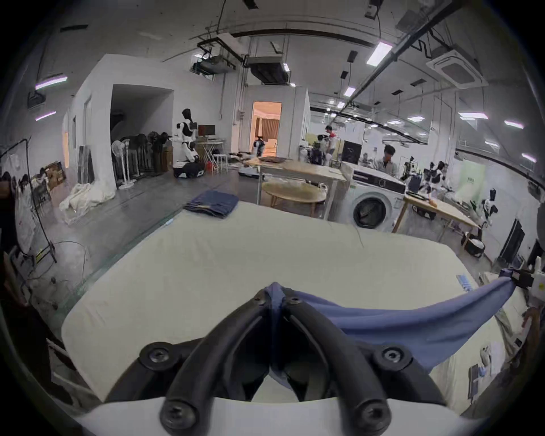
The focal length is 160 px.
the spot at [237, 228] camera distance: 75.2cm
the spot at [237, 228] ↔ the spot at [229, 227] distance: 4.2cm
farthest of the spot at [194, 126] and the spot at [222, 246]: the spot at [194, 126]
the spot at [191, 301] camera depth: 39.1cm
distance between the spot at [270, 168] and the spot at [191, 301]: 131.8cm
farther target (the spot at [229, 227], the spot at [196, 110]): the spot at [196, 110]
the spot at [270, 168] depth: 147.6cm
